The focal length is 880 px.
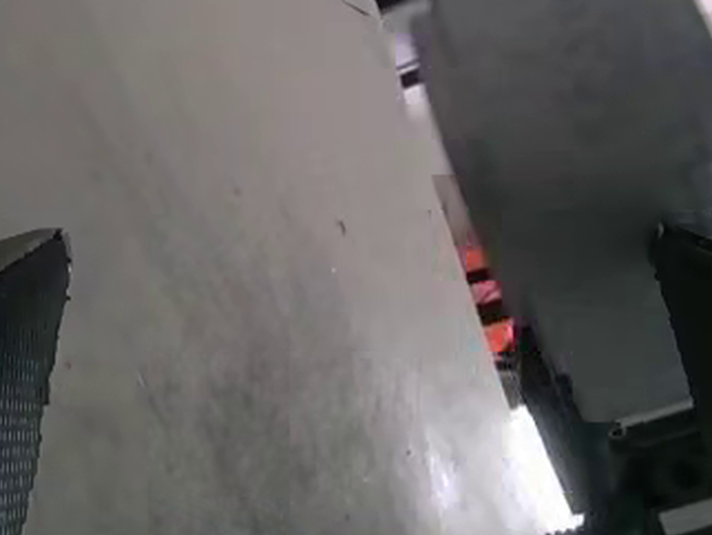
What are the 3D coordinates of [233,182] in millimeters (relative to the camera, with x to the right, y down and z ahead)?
(-37, -26, 257)

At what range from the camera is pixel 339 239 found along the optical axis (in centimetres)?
34.6

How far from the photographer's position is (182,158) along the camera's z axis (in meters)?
0.228

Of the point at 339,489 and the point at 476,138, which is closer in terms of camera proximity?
the point at 476,138

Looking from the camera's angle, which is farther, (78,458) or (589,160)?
(78,458)

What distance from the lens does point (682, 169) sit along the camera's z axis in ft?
0.363

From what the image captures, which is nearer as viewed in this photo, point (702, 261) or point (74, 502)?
point (702, 261)

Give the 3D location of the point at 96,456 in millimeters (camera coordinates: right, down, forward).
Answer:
(-47, 34, 157)

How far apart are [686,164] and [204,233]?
5.68 inches

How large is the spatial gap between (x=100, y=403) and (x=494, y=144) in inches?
3.62

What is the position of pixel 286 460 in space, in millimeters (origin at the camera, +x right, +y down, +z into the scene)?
(-19, 51, 236)

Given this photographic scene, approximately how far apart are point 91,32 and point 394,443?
0.648 feet

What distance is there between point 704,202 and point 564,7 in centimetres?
3.1

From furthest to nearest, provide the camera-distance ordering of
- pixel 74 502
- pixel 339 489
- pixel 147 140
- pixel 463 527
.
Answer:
pixel 463 527 → pixel 339 489 → pixel 147 140 → pixel 74 502

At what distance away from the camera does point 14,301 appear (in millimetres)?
86

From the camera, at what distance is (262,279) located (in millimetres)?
257

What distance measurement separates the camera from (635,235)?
113 mm

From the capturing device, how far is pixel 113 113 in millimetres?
199

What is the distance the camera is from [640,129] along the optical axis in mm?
111

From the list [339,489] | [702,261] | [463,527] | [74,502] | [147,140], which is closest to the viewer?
[702,261]

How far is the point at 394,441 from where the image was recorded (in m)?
0.334
